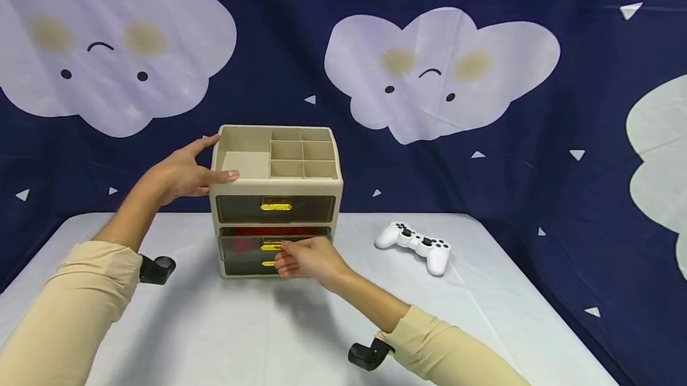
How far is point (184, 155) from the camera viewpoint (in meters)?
0.427

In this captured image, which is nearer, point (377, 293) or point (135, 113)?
point (377, 293)

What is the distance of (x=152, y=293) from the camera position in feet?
1.847

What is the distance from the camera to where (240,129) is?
0.578 meters

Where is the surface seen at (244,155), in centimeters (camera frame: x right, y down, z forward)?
(-18.4, -7.7, 58.1)

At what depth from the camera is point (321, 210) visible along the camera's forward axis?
588 mm

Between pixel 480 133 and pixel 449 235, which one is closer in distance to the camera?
pixel 480 133

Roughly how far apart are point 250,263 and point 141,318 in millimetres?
204

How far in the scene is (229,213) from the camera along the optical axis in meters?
0.507

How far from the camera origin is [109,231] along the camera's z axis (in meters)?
0.294

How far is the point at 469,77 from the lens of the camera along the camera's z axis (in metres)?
0.655

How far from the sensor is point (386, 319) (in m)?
0.408

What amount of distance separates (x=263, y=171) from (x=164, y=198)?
0.189m

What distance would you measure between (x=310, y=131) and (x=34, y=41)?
48.8 cm

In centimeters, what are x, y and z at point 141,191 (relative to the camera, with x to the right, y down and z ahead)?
(-22.9, -0.2, 34.3)

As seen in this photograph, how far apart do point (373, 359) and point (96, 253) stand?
13.23 inches

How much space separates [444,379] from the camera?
0.379 m

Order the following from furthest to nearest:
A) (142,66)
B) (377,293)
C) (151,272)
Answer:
1. (142,66)
2. (377,293)
3. (151,272)

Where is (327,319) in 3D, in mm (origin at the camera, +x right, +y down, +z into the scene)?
(-30, 245, 574)

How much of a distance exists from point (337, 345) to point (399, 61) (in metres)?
0.566

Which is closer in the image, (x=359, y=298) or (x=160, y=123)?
(x=359, y=298)

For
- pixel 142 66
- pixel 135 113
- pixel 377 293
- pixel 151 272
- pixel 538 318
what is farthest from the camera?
pixel 538 318

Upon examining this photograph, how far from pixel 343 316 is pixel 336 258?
0.612 ft
